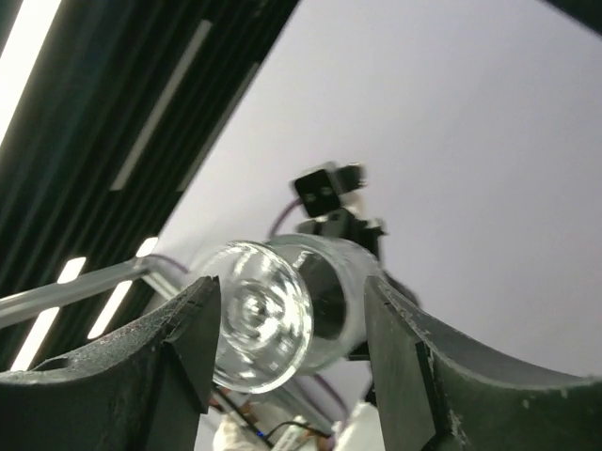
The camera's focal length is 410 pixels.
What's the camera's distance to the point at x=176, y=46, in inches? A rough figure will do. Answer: Looks like 82 in.
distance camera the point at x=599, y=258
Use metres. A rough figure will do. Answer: Its depth is about 0.63 m.
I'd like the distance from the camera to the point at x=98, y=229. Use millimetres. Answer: The camera is 2516 mm from the point at x=98, y=229.
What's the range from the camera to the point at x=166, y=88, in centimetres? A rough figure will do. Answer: About 222 cm from the camera.
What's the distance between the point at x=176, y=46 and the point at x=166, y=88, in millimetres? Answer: 244 mm
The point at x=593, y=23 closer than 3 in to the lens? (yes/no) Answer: No
